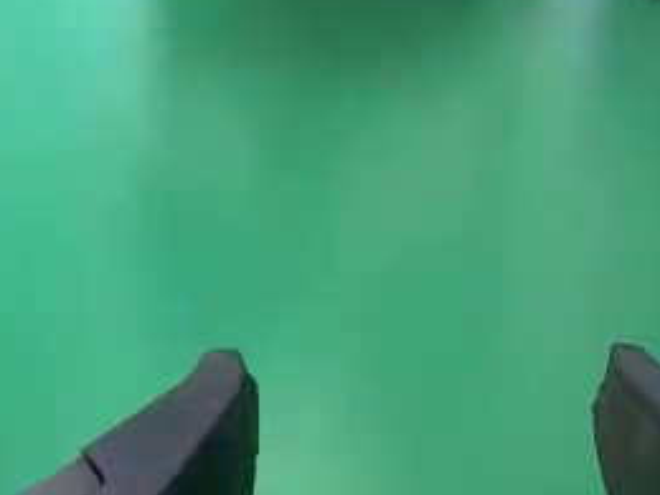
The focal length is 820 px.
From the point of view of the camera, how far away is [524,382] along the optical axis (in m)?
0.244

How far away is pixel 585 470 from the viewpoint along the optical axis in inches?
8.68

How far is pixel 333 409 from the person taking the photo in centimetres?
24.0

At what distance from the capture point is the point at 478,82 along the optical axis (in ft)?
1.230

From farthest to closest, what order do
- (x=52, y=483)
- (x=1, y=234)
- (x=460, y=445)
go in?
(x=1, y=234) → (x=460, y=445) → (x=52, y=483)

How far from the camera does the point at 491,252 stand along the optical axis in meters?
0.288

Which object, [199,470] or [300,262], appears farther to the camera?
[300,262]

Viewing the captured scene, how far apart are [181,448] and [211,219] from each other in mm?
236

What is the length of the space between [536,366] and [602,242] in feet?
0.217

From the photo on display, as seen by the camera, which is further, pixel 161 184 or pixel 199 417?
pixel 161 184

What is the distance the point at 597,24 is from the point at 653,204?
14.3 centimetres

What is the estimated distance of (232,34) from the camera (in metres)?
0.418

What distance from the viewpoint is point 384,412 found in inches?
9.39

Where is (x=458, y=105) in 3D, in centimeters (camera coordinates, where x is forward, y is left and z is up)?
(36.1, -5.6, 6.2)

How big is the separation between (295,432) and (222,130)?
0.529 ft

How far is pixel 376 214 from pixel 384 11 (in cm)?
16.7

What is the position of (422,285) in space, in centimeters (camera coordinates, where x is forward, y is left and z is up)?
(27.7, -3.1, -1.3)

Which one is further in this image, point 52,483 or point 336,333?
point 336,333

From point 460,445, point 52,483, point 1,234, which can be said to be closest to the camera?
point 52,483

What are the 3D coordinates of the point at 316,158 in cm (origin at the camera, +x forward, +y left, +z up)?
(33.6, 0.6, 3.6)

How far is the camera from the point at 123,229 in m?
0.307

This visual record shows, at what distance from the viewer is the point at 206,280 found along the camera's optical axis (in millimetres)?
285
